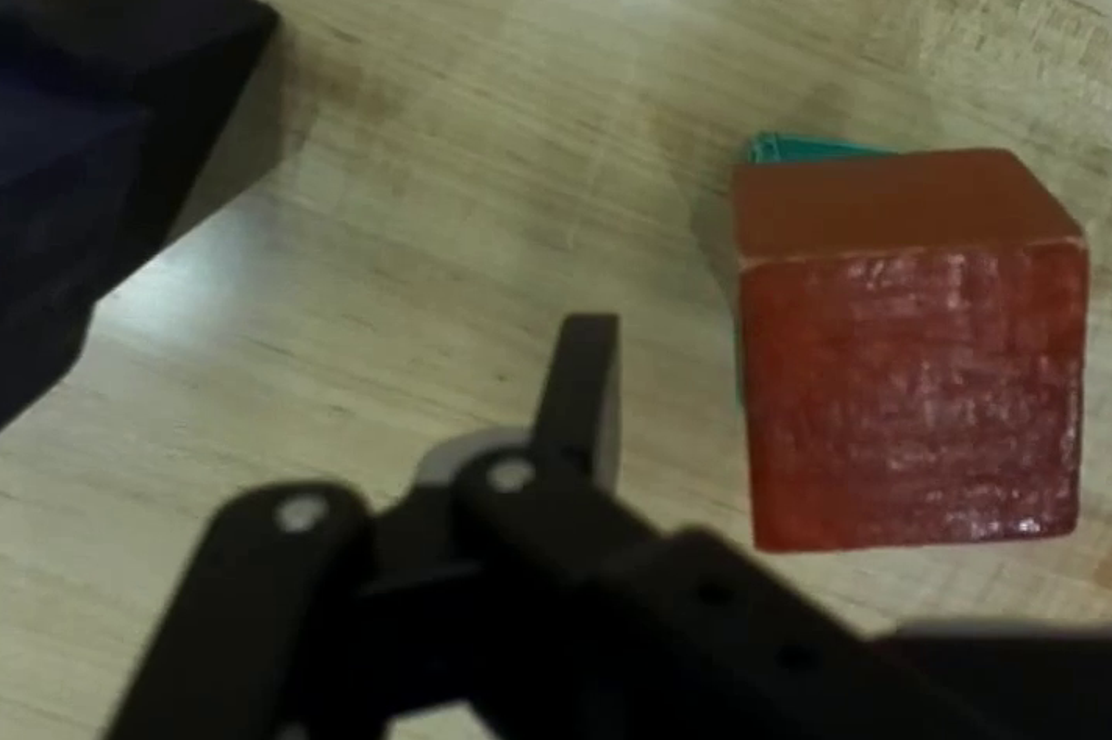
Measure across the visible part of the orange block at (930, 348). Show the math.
Actual size ≈ 5.2 cm
Opposite edges: (736, 357), (1085, 342)
Size in the image = √((1085 - 736)² + (357 - 342)²) = 349 px
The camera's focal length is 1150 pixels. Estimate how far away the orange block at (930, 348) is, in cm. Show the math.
Distance from the camera = focal length × actual size / size in the image = 1150 × 5.2 / 349 = 17.1 cm
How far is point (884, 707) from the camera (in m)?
0.076
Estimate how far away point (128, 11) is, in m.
0.200
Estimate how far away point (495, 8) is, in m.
0.243
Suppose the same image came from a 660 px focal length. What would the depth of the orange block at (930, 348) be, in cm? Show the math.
Distance from the camera = focal length × actual size / size in the image = 660 × 5.2 / 349 = 9.8 cm
